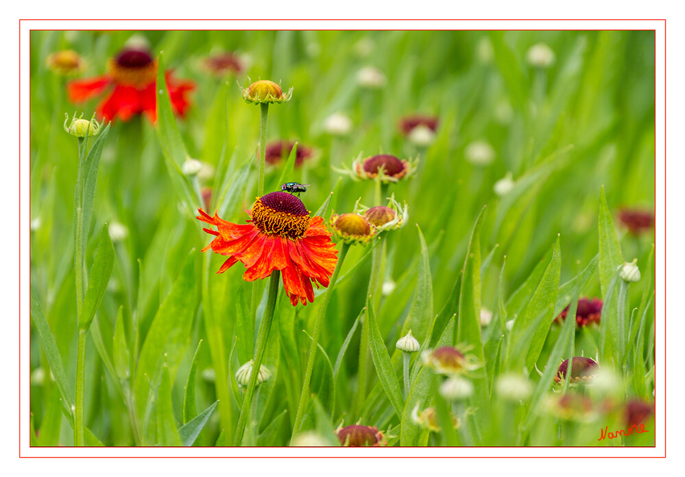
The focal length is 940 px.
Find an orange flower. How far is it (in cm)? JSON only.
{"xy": [277, 245], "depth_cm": 33.5}
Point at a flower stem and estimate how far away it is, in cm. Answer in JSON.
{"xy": [79, 299], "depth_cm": 34.5}
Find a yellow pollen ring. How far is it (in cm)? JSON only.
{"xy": [279, 222], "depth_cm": 33.7}
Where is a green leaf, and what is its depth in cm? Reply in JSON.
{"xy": [166, 333], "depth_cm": 38.6}
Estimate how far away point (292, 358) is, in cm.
38.2
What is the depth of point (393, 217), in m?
0.356
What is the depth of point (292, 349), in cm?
37.9
